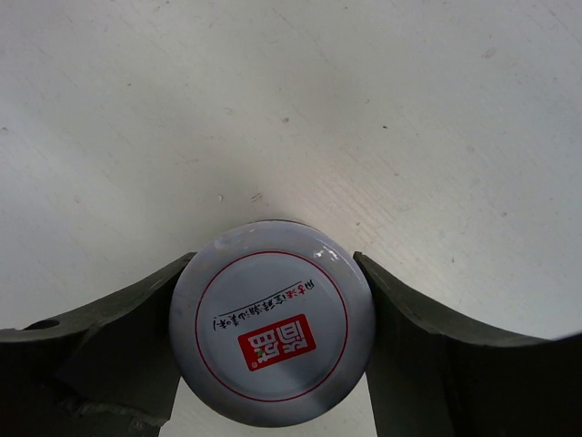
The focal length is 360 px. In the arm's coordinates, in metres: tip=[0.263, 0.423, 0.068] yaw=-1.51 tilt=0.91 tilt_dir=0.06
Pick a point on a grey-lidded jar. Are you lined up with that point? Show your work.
Grey-lidded jar: at (273, 335)
Spot straight below the gripper: (276, 263)
Error right in the picture ≈ 0.002 m
Error up in the picture ≈ -0.016 m
Picture right, in the arm's axes = (cos(yaw), sin(yaw)) = (cos(-1.51), sin(-1.51)) = (0.061, -0.998)
Picture up, in the arm's axes = (-sin(yaw), cos(yaw)) = (0.998, 0.061)
Move = error right * picture right + error up * picture up = 0.002 * (0.061, -0.998) + (-0.016) * (0.998, 0.061) = (-0.016, -0.003) m
Goal = tip + move = (0.263, 0.423) + (-0.016, -0.003) = (0.247, 0.420) m
Length of the move = sqrt((-0.016)^2 + (-0.003)^2) = 0.016 m
Lined up (within 0.02 m)? 0.016 < 0.02, so yes
